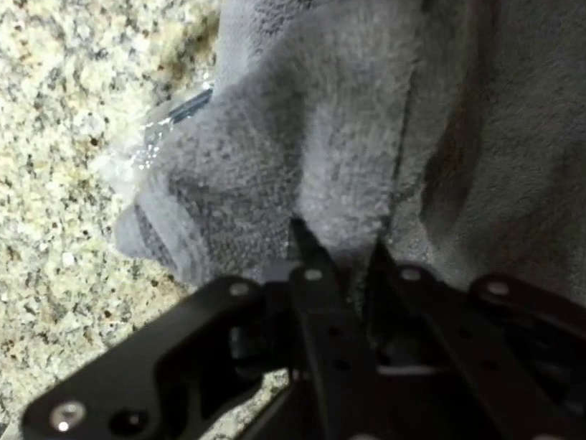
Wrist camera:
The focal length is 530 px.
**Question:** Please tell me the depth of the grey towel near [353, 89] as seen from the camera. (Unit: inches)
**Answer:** 5.7 inches

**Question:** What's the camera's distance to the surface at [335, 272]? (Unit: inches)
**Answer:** 5.4 inches

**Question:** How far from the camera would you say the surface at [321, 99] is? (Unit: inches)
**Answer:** 5.9 inches

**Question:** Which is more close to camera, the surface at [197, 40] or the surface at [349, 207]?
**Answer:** the surface at [349, 207]

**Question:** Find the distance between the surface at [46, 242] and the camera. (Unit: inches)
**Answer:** 13.1 inches

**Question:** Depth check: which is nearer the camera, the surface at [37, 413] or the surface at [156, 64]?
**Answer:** the surface at [37, 413]

